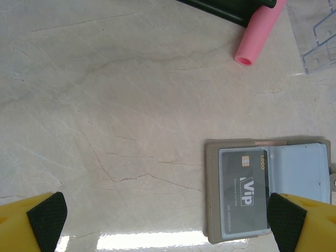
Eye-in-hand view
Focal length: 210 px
Question: With respect to the gripper, is the flat grey-blue card holder at pixel (x=299, y=173) located on the left or on the right?
Answer: right

Question: What's the fingertip-to-target distance if the target is the black card at pixel (x=245, y=191)? [cm] Leave out the unit.
Answer: 16

Question: gripper pushed 20 cm where it points... still short of the flat grey-blue card holder at pixel (x=299, y=173)?
Answer: No.

